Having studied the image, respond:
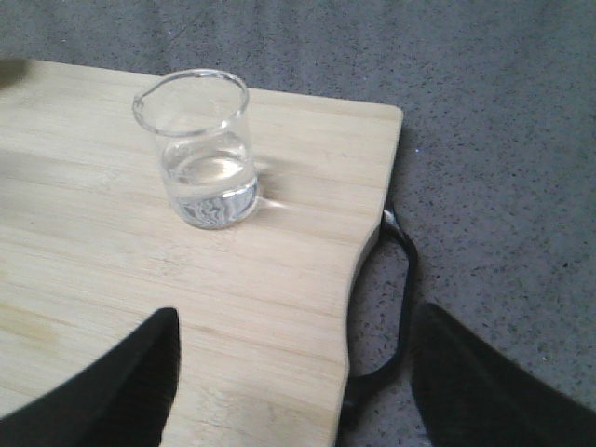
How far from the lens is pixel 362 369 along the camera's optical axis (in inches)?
7.39

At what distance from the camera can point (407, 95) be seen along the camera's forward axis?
0.329 metres

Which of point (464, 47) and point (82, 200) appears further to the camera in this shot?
point (464, 47)

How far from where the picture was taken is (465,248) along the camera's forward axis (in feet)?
0.759

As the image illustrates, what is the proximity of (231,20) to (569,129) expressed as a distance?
0.970 ft

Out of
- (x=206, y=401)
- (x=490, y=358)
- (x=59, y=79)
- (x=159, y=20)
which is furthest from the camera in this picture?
(x=159, y=20)

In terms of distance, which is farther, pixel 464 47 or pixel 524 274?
pixel 464 47

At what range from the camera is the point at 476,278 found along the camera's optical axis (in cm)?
21.9

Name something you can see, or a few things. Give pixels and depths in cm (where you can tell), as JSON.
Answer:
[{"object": "beaker", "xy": [203, 154]}, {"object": "black handle", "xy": [408, 303], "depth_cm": 19.7}]

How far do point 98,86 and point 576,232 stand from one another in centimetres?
30.8

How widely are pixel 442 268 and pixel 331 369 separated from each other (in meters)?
0.084

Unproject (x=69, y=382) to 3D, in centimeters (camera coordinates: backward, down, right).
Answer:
(-7.9, 2.9, -4.0)

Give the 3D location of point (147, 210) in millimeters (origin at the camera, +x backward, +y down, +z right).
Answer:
(-232, -1, -78)

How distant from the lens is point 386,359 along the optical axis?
7.47 inches

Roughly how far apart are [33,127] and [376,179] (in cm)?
21.3

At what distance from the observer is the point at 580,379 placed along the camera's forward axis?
184 millimetres

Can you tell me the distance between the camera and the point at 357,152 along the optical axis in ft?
0.846

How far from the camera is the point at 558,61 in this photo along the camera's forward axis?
0.354 meters
